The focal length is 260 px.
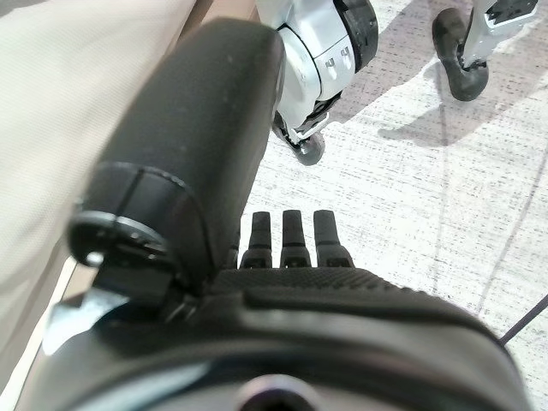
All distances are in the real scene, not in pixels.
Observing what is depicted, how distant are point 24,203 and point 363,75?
0.672 metres

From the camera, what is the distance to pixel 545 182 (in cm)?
48.7

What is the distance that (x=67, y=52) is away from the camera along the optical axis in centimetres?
33.4

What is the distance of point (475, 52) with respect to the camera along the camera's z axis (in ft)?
1.439

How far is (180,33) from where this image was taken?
1.405ft

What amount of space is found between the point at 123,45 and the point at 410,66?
1.838ft

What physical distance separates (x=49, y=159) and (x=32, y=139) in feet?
0.104

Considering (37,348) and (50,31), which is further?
(37,348)

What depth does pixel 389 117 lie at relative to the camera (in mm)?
563

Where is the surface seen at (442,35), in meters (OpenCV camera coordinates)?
(0.368, -0.328, 0.500)

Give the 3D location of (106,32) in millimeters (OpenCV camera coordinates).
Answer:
(-200, -233, 350)

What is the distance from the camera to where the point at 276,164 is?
2.038 feet

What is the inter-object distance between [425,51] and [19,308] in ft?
3.009

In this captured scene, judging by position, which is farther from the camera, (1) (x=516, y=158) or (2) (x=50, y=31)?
(1) (x=516, y=158)

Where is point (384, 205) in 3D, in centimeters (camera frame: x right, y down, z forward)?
(28.3, 0.3, 55.8)

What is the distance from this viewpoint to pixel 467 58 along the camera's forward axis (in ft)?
1.505

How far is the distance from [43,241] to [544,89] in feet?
3.101

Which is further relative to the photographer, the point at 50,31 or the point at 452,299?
the point at 452,299

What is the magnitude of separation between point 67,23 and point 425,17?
0.674 m

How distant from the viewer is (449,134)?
53.2 centimetres

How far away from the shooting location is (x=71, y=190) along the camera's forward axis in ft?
1.308
